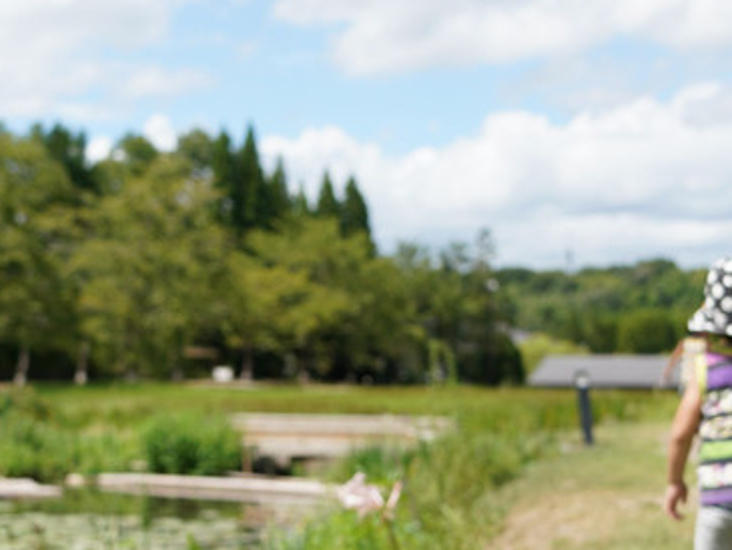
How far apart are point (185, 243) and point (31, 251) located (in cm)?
999

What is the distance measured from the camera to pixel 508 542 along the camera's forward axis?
7833 mm

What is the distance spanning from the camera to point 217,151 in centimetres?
6790

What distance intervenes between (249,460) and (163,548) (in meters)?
7.06

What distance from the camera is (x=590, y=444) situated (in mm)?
14112

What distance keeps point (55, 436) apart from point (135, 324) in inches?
1201

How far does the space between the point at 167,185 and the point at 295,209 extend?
63.1 ft

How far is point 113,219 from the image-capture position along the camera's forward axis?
48.3 meters

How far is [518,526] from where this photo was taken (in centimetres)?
838

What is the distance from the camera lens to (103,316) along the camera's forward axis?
1810 inches

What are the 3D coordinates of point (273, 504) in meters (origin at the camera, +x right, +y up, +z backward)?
(-1.05, -2.60, -13.36)

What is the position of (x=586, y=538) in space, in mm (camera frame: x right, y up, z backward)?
(1320, -1595, -7202)

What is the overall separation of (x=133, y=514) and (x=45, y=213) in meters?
35.8

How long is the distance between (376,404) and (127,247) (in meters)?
21.2

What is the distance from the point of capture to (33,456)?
1482 centimetres

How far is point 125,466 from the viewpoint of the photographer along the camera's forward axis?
639 inches

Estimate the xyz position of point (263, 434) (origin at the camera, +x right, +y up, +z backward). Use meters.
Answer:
(-1.87, -2.90, -21.49)

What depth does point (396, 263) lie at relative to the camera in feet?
236
